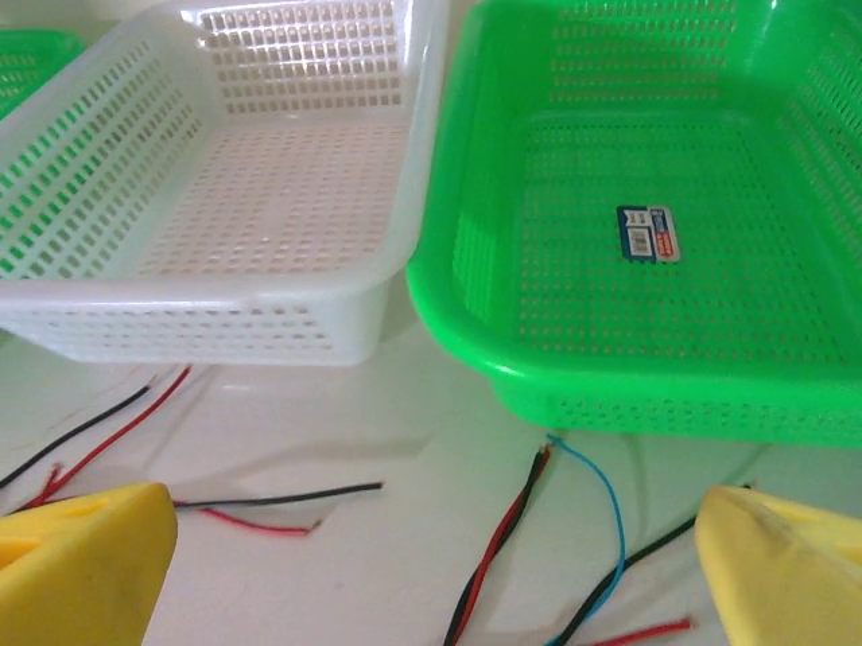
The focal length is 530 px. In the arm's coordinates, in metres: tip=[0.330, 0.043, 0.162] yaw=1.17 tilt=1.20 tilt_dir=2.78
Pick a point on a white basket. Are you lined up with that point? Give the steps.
White basket: at (244, 202)
Going straight down, the gripper lands: below the image
Gap right in the image ≈ -0.162 m
Gap up in the image ≈ 0.305 m
Image right, in the arm's axes = (cos(yaw), sin(yaw)) = (cos(1.17), sin(1.17)) = (0.390, 0.921)
Image up, in the arm's axes = (-sin(yaw), cos(yaw)) = (-0.921, 0.390)
Move = gap right × image right + gap up × image up = -0.162 × (0.390, 0.921) + 0.305 × (-0.921, 0.390) = (-0.344, -0.030) m
New position = tip + move = (0.330, 0.043) + (-0.344, -0.030) = (-0.014, 0.013) m
Distance to move = √((-0.344)² + (-0.030)²) = 0.345 m
Lined up (within 0.02 m)? 0.345 ≥ 0.02, so no
